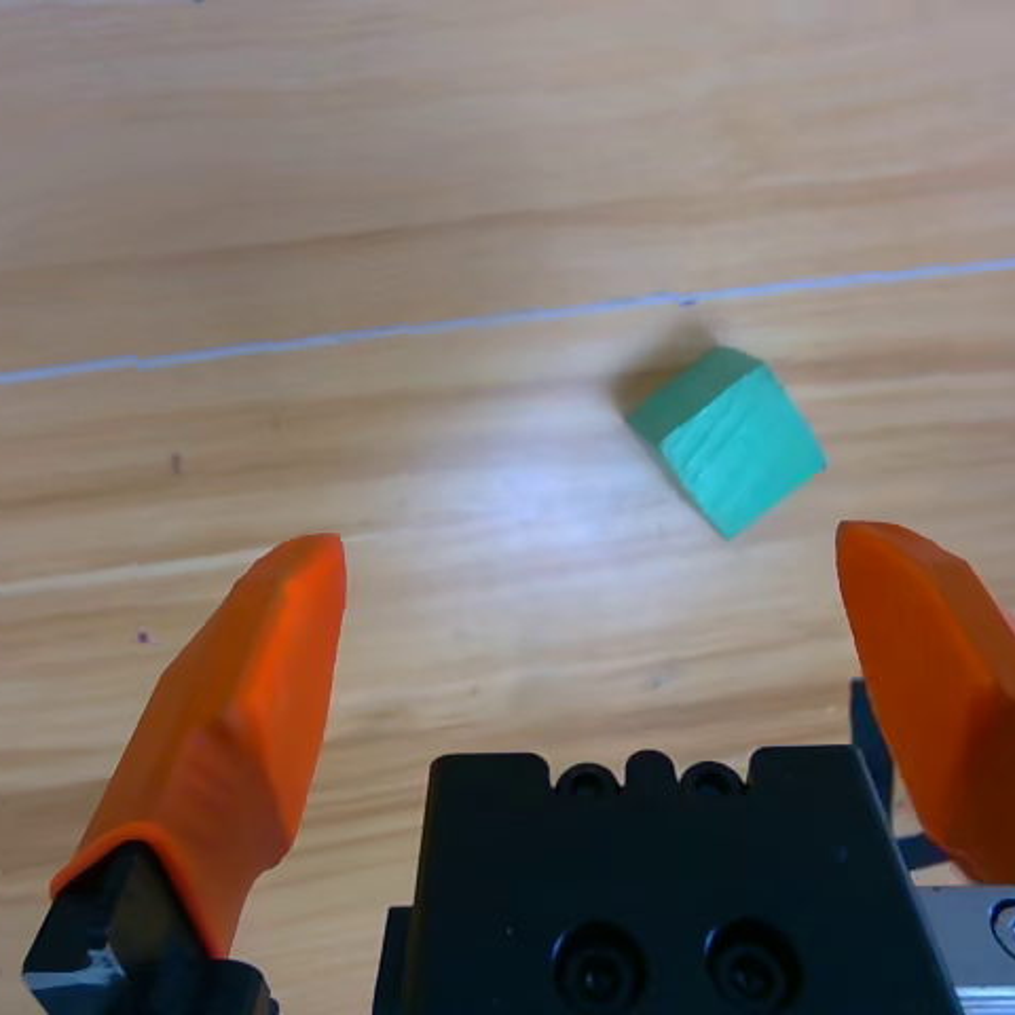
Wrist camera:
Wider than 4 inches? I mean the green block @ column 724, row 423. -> No.
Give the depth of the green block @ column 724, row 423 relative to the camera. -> 24 centimeters.
